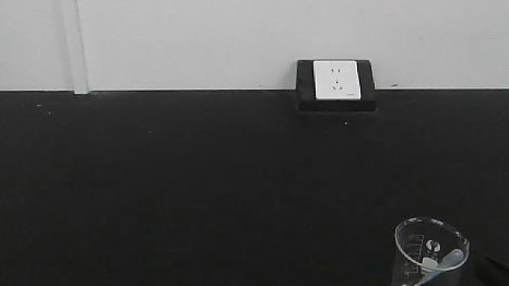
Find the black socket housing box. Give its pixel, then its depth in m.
(322, 85), 1.026 m
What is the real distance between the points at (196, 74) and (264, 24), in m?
0.174
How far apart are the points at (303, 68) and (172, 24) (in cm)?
26.9
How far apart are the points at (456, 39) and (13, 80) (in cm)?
89.5
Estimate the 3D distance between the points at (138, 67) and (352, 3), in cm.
43.7
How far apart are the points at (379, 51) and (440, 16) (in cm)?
13.5
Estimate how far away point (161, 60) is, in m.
1.074
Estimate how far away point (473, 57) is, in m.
1.091
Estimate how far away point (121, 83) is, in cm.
109.3
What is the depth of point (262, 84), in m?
1.101
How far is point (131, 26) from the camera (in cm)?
103.9
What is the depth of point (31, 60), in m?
1.083
